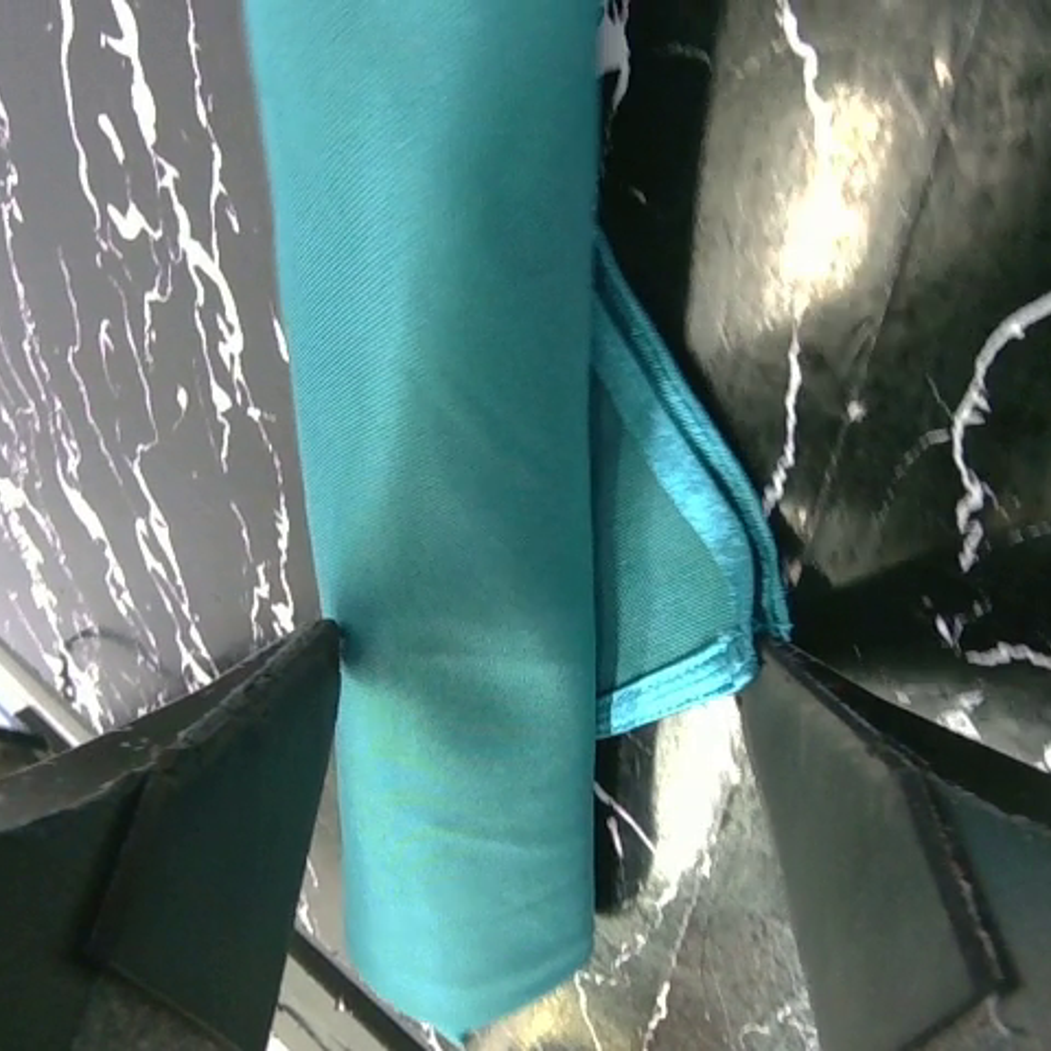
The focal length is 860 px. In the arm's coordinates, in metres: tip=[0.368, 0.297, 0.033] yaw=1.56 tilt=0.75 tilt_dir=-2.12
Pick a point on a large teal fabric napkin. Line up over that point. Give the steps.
Large teal fabric napkin: at (546, 563)
Where the gripper would land: (532, 646)
Gap right in the image: about 0.000 m
Gap up in the image: about 0.015 m
Image right, in the arm's axes = (cos(yaw), sin(yaw)) = (cos(1.56), sin(1.56)) = (0.011, 1.000)
Image up, in the arm's axes = (-sin(yaw), cos(yaw)) = (-1.000, 0.011)
Move = gap right * image right + gap up * image up = 0.000 * (0.011, 1.000) + 0.015 * (-1.000, 0.011) = (-0.015, 0.000) m
Target = tip + move = (0.368, 0.297) + (-0.015, 0.000) = (0.353, 0.297) m
Length of the move = sqrt((-0.015)^2 + 0.000^2) = 0.015 m
Lined up before moving (within 0.02 m)? 0.015 < 0.02, so yes
